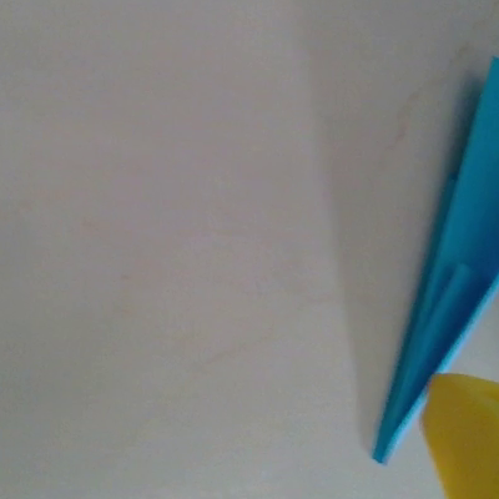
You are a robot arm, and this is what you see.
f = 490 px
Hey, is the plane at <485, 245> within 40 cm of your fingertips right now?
Yep.

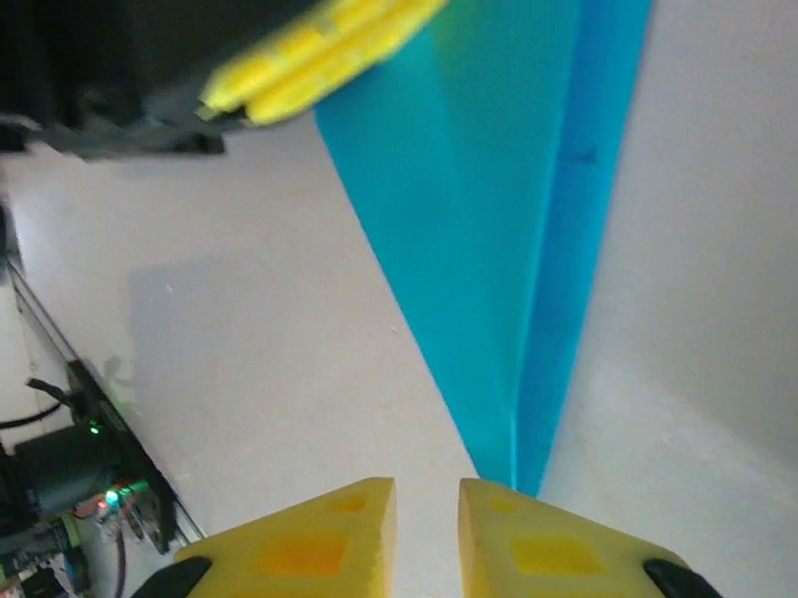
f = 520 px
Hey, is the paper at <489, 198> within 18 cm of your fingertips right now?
Yep.

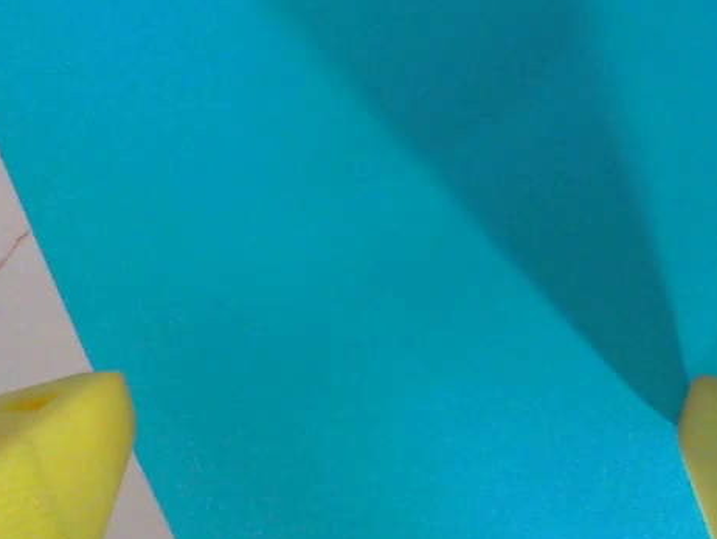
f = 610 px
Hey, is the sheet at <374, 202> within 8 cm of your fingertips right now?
Yep.

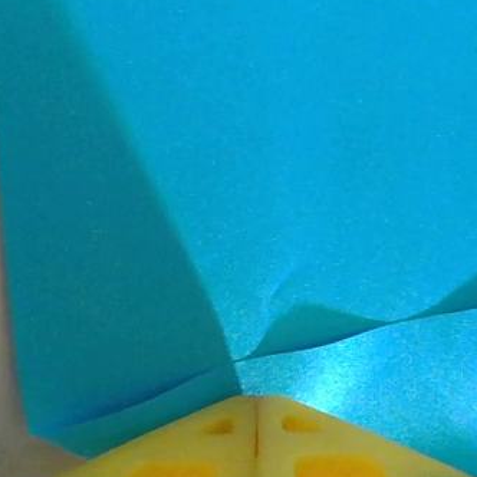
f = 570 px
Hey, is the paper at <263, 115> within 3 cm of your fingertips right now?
Nope.

